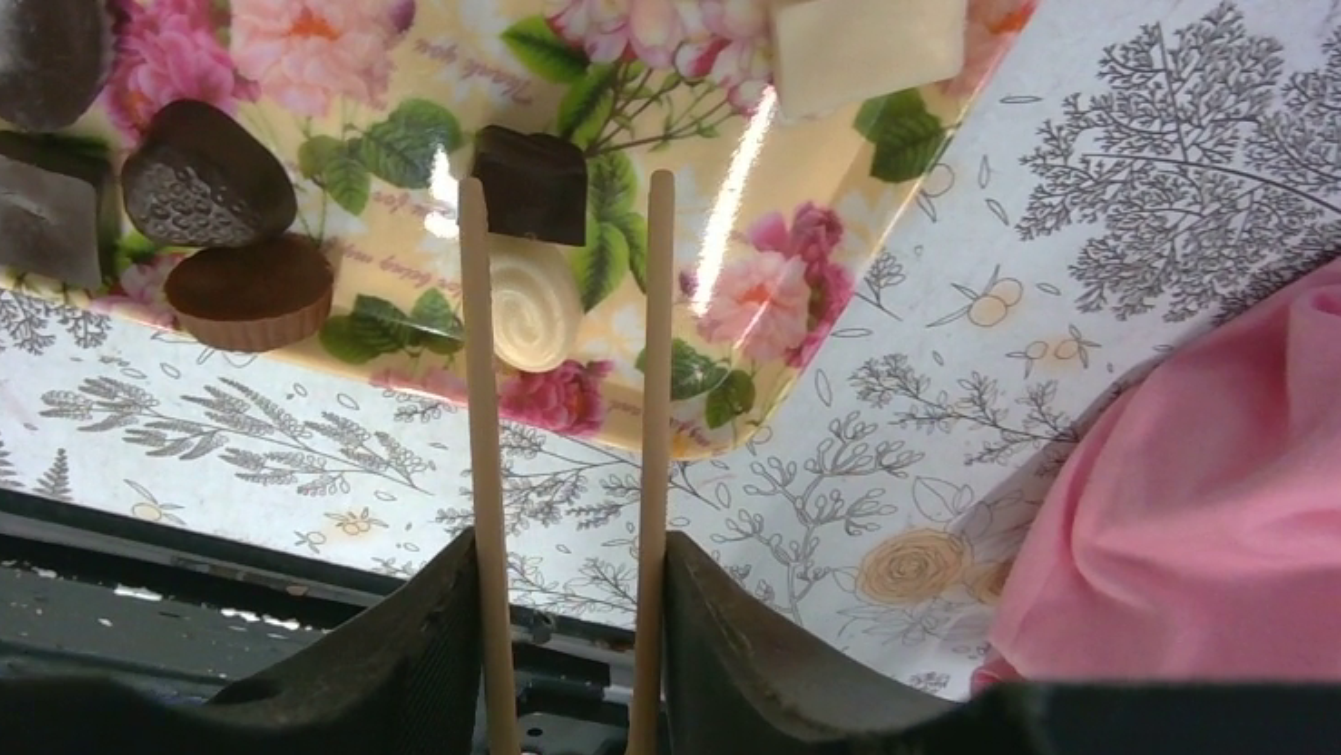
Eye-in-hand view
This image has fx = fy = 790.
The picture puts the round dark chocolate seen at (35, 44) at a depth of 5 inches.
The dark squarish chocolate seen at (530, 164) is roughly 1 inch across.
The distance separating the round dark chocolate seen at (35, 44) and the dark squarish chocolate seen at (530, 164) is roughly 4 inches.
From where the picture was taken, the dark squarish chocolate seen at (530, 164) is about 6 inches away.
Along the camera's viewing axis, the floral tray is 6 inches out.
